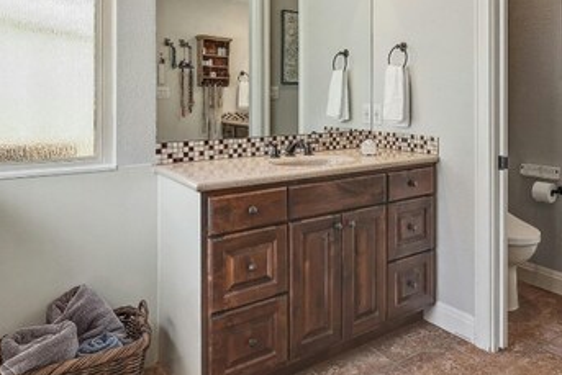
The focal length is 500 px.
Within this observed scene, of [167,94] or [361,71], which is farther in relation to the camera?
[361,71]

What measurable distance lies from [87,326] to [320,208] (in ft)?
3.12

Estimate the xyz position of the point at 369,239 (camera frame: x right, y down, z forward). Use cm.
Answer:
(41, 23, 222)

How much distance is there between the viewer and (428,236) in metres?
2.43

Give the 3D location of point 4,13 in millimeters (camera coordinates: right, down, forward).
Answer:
(-985, -638, 1899)

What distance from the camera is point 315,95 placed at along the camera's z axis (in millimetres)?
2697

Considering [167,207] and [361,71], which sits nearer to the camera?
[167,207]

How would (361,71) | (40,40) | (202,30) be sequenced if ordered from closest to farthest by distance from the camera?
(40,40)
(202,30)
(361,71)

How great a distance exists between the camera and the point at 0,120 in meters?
1.96

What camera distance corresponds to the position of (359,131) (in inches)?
110

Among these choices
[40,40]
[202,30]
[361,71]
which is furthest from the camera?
[361,71]

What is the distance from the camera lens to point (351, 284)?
2197 mm

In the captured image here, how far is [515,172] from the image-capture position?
9.69ft

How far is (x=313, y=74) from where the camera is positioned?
8.77ft

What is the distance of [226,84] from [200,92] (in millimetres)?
143

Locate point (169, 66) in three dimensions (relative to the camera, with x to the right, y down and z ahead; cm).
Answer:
(-48, -54, 223)

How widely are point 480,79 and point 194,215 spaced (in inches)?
52.8

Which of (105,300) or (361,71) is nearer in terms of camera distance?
(105,300)

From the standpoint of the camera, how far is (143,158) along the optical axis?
2.19 metres

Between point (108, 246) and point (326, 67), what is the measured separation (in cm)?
142

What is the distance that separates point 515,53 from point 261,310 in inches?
84.9

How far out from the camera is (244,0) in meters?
2.40

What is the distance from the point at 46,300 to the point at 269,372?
89cm
